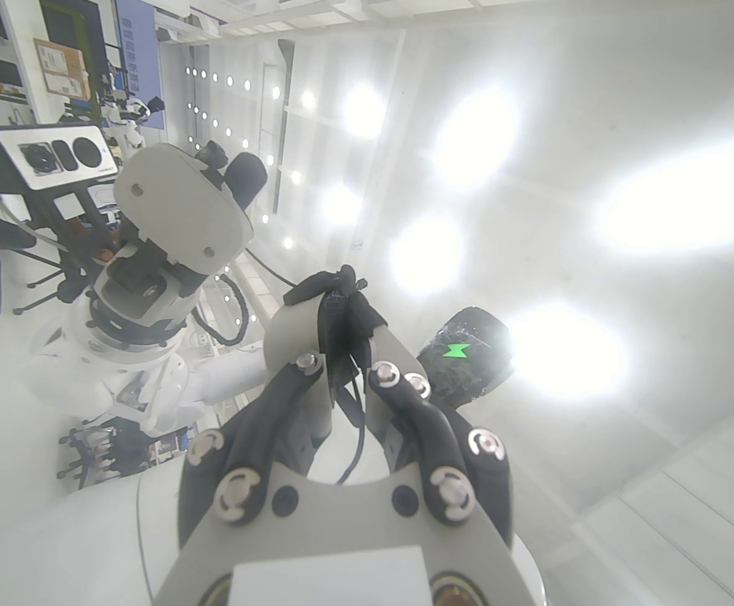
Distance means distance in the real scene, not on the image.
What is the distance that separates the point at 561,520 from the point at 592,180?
8.789 ft

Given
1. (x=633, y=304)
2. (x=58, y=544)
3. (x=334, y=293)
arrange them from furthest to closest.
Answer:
(x=633, y=304), (x=58, y=544), (x=334, y=293)

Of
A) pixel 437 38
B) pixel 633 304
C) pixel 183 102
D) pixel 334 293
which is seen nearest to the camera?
pixel 334 293

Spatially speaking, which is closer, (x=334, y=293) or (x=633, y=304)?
(x=334, y=293)

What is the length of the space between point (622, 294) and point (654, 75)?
1343 mm

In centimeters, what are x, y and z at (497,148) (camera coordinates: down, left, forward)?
(-123.9, -104.0, 229.3)

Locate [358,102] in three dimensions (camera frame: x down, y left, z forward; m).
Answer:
(-2.414, 0.121, 3.332)

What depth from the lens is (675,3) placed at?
60.84 inches

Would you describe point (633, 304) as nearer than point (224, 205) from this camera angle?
No

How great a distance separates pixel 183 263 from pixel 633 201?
2.228 metres

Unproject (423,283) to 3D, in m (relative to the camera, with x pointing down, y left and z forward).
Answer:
(-0.221, -0.623, 3.192)

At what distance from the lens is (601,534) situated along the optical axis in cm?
203.5

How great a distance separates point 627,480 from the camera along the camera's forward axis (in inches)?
81.74

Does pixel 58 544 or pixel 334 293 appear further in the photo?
pixel 58 544

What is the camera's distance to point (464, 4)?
2.005 m

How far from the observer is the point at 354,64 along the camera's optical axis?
3.372 meters

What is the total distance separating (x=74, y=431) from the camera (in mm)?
2244

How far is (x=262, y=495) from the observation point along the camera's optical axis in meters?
0.063

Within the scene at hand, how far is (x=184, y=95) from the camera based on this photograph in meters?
6.065

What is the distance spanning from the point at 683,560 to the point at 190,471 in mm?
2890

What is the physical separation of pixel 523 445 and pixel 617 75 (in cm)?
296.7

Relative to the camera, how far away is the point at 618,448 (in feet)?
7.172

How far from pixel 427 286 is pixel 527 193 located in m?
1.285
